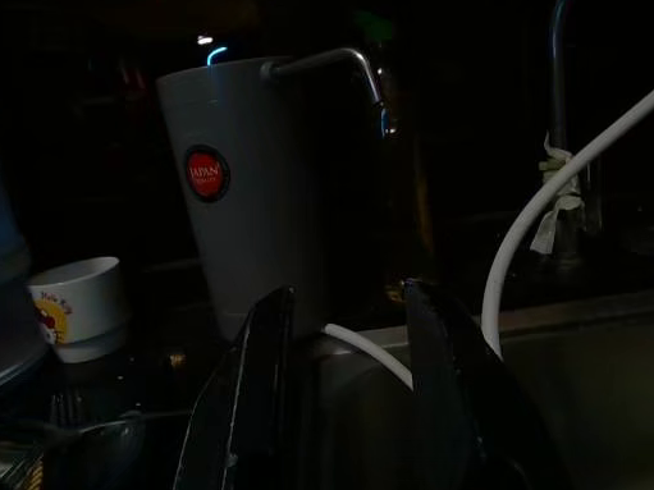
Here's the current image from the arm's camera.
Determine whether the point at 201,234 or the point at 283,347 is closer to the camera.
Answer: the point at 283,347
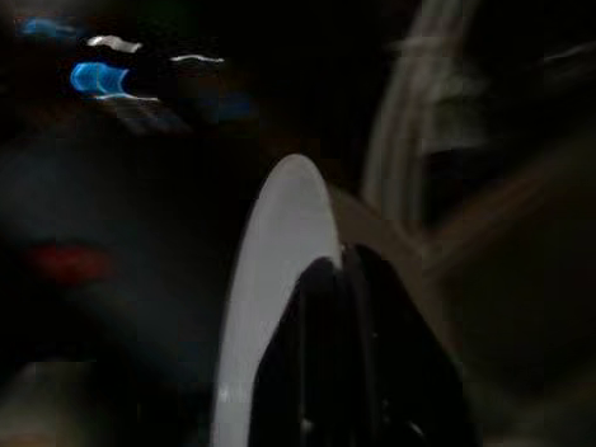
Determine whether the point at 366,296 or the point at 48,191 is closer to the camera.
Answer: the point at 366,296
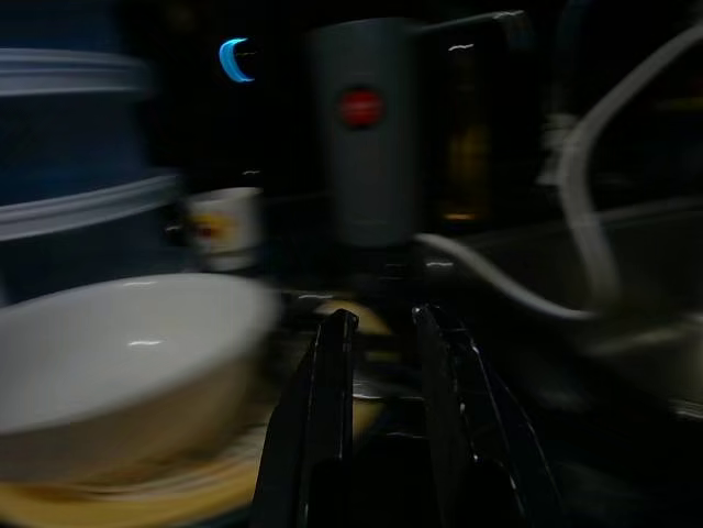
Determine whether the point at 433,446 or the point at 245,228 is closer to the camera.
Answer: the point at 433,446
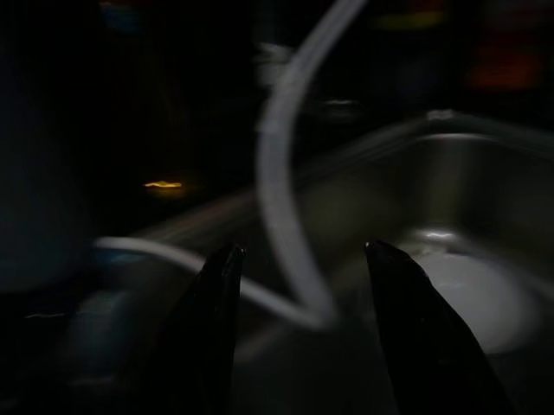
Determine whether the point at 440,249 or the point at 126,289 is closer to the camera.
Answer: the point at 126,289
